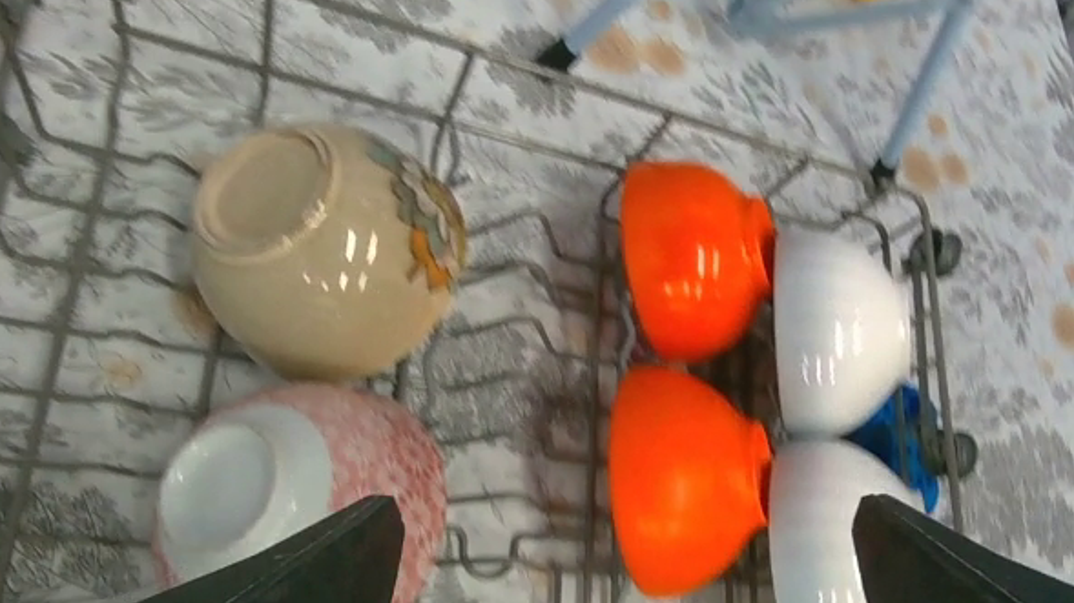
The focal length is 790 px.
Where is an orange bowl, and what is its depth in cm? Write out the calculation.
Position in the image: (686, 445)
Edges: (690, 378), (690, 591)
Size in pixels = 591 - 378 = 213 px
True size ≈ 9.7 cm
Distance = focal length × true size / size in pixels = 790 × 9.7 / 213 = 36.0 cm
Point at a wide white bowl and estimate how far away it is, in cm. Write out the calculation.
Position in the image: (841, 303)
Edges: (843, 241), (843, 434)
Size in pixels = 434 - 241 = 193 px
True size ≈ 9.9 cm
Distance = focal length × true size / size in pixels = 790 × 9.9 / 193 = 40.5 cm
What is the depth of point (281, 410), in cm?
28.5
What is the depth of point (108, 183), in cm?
35.3
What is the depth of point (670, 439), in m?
0.339
